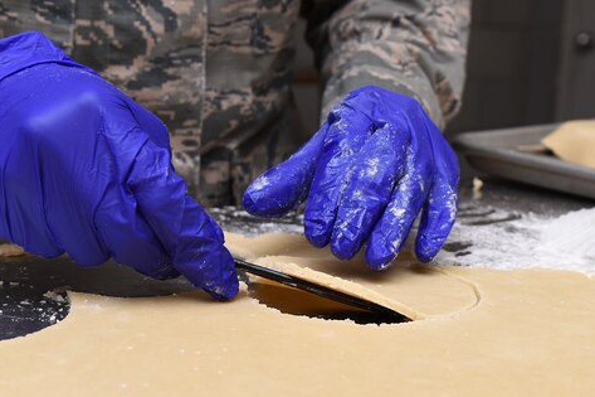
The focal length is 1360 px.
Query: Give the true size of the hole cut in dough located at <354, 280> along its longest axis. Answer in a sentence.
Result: Measured end to end, the hole cut in dough located at <354, 280> is approximately 13.9 centimeters.
